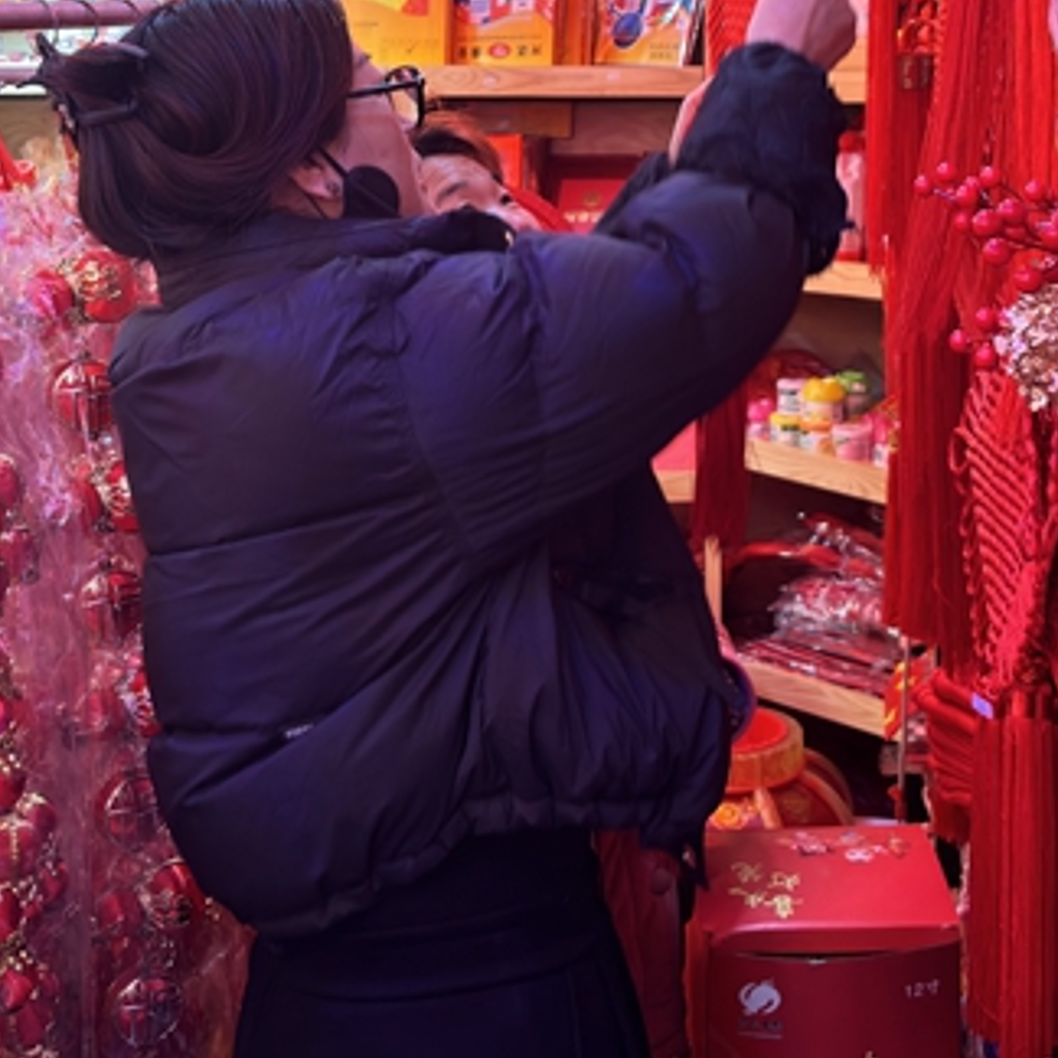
How much is the width of the black puffy jacket?
A: 0.23 m B: 0.50 m
B

How long is the black puffy jacket at its longest point?
A: 0.70 m B: 1.07 m
A

how far is it the black jacket sleeve at column 628, row 308 to the black puffy jacket at column 455, row 511
A: 0.19 m B: 0.10 m C: 0.35 m
A

how far away is the black puffy jacket from the camera in this shot
A: 3.49 m B: 2.10 m
B

